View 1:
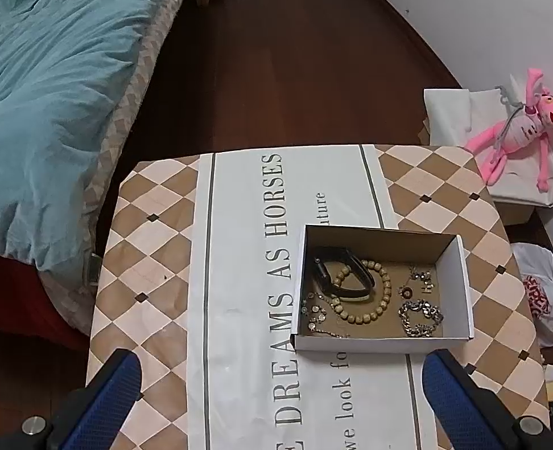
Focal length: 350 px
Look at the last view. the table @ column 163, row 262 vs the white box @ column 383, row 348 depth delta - 10.5 centimeters.
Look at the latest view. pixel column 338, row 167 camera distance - 50.6 centimeters.
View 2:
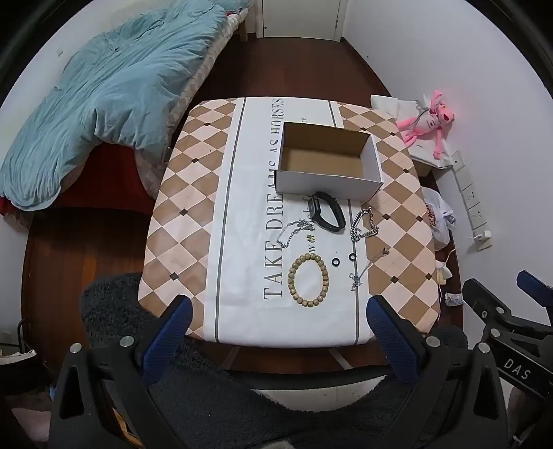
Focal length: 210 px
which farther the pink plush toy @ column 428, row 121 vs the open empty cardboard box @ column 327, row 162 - The pink plush toy.
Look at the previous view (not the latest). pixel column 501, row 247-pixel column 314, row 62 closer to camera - Pixel column 501, row 247.
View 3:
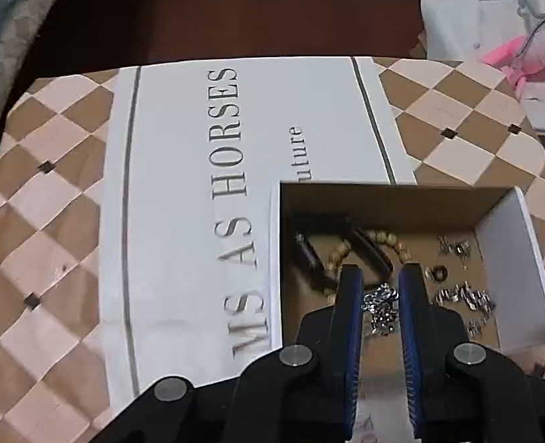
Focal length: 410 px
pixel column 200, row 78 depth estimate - 38.3 centimeters.
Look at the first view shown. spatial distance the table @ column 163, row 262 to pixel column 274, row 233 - 14.9 centimeters.
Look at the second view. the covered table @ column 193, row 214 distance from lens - 37.0 centimeters.
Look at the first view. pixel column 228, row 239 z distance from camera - 44.9 centimeters.
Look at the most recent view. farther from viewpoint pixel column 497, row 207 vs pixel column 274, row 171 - Pixel column 274, row 171.
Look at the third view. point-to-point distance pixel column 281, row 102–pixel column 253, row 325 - 20.6 centimeters.
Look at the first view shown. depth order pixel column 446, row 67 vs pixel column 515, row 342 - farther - Pixel column 446, row 67.
